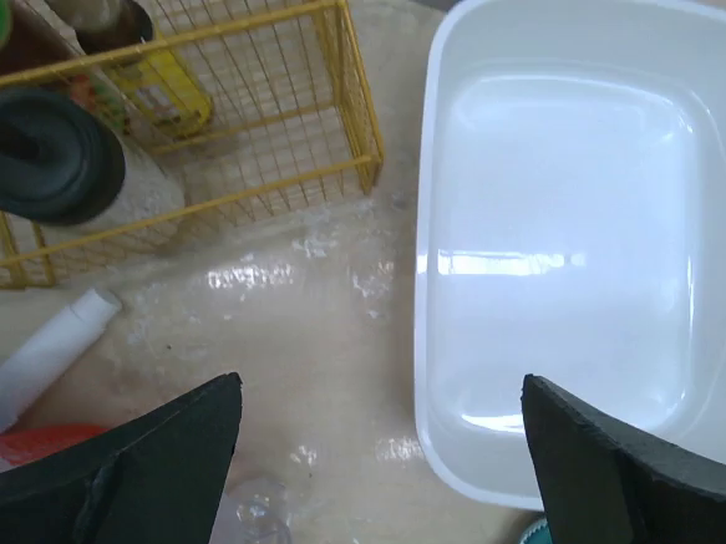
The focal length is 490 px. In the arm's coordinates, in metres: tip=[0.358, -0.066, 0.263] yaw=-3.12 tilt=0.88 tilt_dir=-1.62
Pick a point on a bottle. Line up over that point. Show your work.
Bottle: at (156, 80)
Spot straight below the gripper: (365, 344)
Gap right in the image ≈ -0.117 m
Gap up in the image ≈ 0.151 m
Image right, in the arm's axes = (cos(yaw), sin(yaw)) = (cos(-3.12), sin(-3.12)) = (-1.000, -0.022)
Image up, in the arm's axes = (-sin(yaw), cos(yaw)) = (0.022, -1.000)
Move = gap right × image right + gap up × image up = -0.117 × (-1.000, -0.022) + 0.151 × (0.022, -1.000) = (0.120, -0.148) m
Goal = tip + move = (0.358, -0.066) + (0.120, -0.148) = (0.478, -0.214) m
Length of the move = √(0.120² + (-0.148)²) = 0.191 m
Lined up before the move (within 0.02 m)? 0.191 ≥ 0.02, so no
